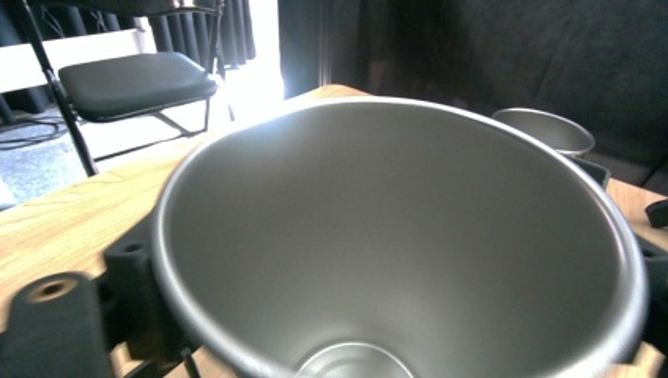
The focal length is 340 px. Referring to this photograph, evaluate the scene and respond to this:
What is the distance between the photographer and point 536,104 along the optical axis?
3.512 ft

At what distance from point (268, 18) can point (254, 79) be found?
448mm

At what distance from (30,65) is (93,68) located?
2.113 feet

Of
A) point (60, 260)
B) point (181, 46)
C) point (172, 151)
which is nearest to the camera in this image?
point (60, 260)

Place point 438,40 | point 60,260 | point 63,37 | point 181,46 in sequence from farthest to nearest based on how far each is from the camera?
point 181,46, point 63,37, point 438,40, point 60,260

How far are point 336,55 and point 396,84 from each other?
0.274 metres

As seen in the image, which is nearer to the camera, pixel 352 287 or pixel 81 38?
pixel 352 287

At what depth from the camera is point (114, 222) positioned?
28.1cm

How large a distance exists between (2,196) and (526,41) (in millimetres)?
1801

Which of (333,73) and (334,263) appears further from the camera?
(333,73)

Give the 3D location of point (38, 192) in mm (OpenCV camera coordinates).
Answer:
(-1076, 13, 1234)

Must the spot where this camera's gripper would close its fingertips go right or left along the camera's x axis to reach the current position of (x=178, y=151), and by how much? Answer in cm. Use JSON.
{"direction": "left", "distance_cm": 17.9}

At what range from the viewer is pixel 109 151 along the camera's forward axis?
4.787 feet

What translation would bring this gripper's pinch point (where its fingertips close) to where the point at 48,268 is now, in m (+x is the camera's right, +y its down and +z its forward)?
(-0.213, 0.049, 0.128)

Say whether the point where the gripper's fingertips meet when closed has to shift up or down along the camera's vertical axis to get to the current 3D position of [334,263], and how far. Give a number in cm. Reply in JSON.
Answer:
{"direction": "down", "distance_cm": 2.0}

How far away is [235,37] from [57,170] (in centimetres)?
130.6

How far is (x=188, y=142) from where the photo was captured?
1.279 ft

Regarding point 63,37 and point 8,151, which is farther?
point 63,37

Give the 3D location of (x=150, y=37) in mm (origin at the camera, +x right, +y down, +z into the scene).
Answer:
(-849, -704, 1568)

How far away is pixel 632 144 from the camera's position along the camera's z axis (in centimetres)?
94.5

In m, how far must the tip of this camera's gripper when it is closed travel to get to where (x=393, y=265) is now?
0.029

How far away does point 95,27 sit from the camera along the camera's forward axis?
63.72 inches

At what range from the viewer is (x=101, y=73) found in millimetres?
986

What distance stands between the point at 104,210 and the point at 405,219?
0.920ft

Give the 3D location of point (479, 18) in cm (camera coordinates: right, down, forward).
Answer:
(46.6, -54.9, 108.8)

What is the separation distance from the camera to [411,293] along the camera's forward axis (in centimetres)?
12.6

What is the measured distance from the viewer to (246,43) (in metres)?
2.241
